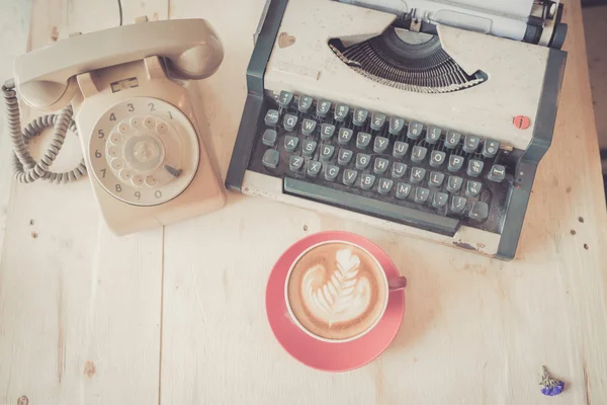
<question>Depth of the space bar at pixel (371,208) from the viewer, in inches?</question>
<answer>33.3</answer>
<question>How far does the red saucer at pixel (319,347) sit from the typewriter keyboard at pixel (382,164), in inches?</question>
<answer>7.7</answer>
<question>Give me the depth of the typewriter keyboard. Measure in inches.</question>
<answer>32.7</answer>
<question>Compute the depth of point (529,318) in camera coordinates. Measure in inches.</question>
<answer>33.1</answer>
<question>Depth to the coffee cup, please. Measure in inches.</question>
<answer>30.6</answer>
